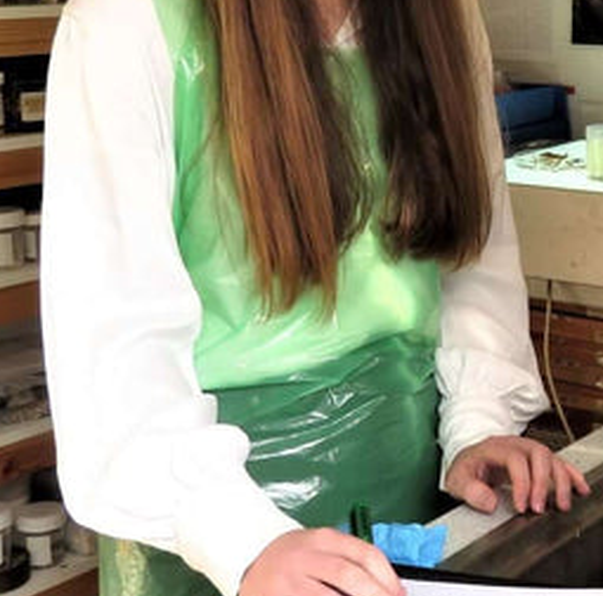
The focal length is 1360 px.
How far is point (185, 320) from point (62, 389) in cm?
12

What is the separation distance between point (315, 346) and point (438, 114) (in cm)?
28

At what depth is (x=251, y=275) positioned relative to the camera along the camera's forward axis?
1.32 metres

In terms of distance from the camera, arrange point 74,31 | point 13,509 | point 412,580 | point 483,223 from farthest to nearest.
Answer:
point 13,509
point 483,223
point 74,31
point 412,580

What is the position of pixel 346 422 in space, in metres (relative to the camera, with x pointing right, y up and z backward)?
(0.05, -0.13, -1.42)

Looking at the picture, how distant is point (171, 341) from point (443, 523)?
0.30m

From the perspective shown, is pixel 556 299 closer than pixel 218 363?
No

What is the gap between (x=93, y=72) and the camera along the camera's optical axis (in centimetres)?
124

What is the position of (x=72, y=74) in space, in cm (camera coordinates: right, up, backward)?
(-21, 20, -125)

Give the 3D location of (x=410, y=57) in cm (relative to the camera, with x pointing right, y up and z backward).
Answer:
(11, 25, -143)

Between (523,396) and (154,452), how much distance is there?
47cm

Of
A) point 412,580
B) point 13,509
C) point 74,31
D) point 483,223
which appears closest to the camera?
point 412,580

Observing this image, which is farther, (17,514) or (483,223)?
(17,514)

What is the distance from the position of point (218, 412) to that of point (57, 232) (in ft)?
0.81

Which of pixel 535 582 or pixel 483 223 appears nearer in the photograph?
pixel 535 582

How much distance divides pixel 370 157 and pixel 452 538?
408 mm

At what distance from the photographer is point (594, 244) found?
240 cm

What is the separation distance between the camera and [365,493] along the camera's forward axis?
4.79ft

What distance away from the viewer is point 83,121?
1234 mm

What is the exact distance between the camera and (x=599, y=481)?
1.30m

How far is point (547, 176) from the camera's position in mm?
2524

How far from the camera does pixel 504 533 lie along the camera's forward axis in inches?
47.4

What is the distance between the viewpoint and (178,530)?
1.17m
